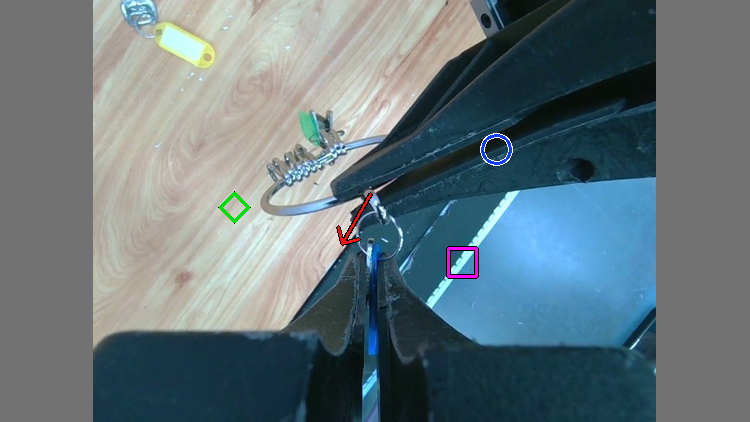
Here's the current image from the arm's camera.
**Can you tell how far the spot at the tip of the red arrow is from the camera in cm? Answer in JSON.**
{"estimate_cm": 40.2}

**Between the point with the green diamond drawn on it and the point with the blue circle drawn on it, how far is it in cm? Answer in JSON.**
{"estimate_cm": 30.2}

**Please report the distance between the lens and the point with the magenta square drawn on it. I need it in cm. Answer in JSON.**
{"estimate_cm": 44.6}

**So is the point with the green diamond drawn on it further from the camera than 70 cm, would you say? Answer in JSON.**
{"estimate": false}

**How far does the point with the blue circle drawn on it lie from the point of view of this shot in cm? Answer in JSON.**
{"estimate_cm": 11.3}

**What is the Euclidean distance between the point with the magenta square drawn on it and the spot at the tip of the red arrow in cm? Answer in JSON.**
{"estimate_cm": 14.6}

